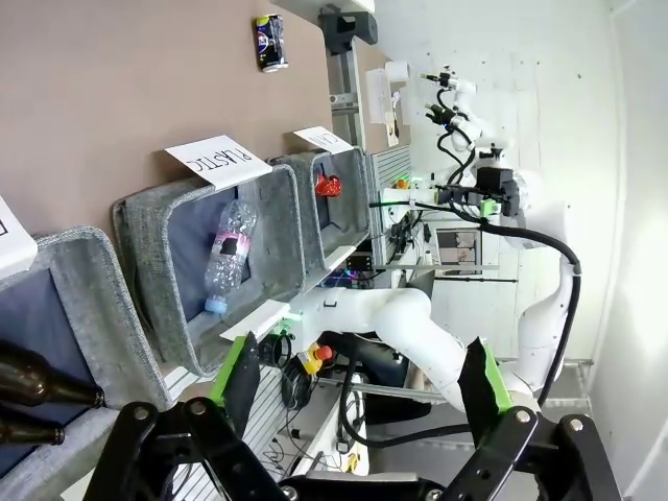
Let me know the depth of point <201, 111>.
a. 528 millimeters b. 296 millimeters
a
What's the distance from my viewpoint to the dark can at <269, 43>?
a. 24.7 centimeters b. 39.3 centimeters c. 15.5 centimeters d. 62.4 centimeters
d
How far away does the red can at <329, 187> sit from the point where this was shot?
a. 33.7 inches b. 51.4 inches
a
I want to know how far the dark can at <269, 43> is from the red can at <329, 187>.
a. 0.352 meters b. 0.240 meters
a
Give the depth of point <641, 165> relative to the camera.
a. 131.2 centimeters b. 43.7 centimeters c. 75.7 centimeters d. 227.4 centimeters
d
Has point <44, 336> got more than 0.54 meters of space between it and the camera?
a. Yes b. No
b
